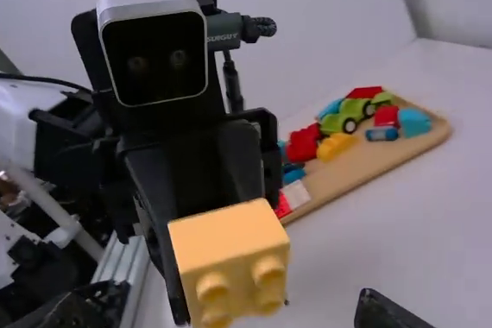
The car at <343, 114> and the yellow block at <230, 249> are 56.5 cm apart.
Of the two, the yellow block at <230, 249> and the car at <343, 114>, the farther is the car.
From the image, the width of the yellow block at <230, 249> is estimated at 3.1 cm.
